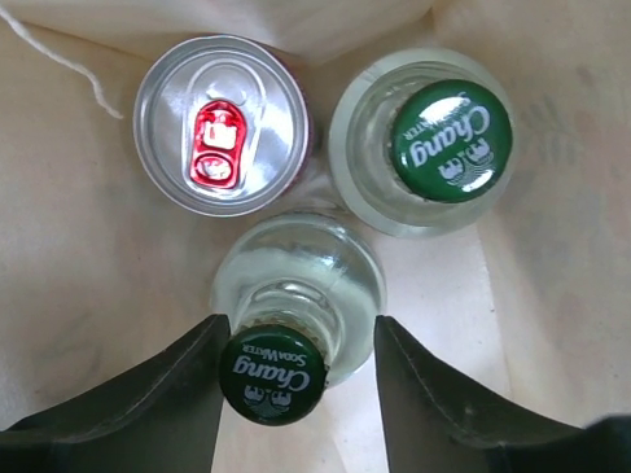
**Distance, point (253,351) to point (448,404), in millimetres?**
My estimate is 56 millimetres.

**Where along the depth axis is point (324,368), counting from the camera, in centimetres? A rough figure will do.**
About 12 centimetres.

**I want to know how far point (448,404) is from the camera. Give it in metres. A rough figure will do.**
About 0.08 metres from the camera.

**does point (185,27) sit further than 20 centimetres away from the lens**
No.

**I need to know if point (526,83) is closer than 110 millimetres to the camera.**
No.

